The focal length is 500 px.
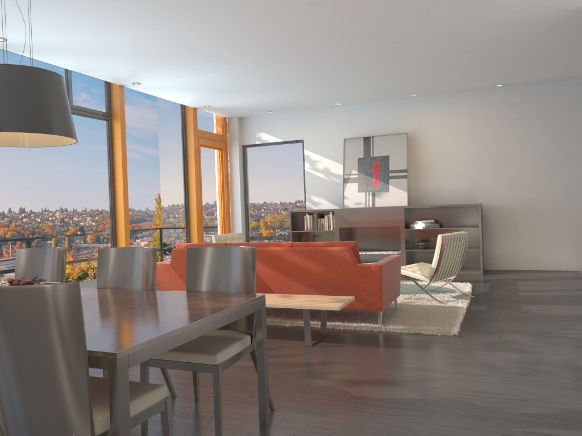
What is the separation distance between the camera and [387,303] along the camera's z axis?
4.97m

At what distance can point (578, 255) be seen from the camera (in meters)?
8.26

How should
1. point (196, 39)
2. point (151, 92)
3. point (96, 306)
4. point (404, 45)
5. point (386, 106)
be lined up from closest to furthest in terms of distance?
point (96, 306) → point (196, 39) → point (404, 45) → point (151, 92) → point (386, 106)

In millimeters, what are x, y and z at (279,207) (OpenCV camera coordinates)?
(-240, -126, 10394)

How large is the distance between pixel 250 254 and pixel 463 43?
4639 millimetres

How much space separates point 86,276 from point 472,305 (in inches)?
203

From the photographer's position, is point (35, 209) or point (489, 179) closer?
point (35, 209)

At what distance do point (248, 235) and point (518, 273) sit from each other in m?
5.24

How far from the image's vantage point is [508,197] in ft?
28.4

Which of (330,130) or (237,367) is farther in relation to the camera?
(330,130)

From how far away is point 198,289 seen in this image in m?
3.08

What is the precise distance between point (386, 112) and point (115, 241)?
210 inches

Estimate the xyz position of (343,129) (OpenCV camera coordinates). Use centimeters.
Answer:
(101, -163, 976)

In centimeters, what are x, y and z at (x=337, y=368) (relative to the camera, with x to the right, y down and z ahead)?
(34, 114, 369)

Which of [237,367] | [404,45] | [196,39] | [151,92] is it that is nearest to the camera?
[237,367]

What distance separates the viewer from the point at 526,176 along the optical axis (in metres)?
8.54

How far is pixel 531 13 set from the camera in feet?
17.4

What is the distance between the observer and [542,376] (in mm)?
3373

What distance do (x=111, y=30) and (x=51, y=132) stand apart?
327cm

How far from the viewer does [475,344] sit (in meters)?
4.17

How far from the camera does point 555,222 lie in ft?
27.5

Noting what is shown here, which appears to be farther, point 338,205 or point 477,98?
point 338,205

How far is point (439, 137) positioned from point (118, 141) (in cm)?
548
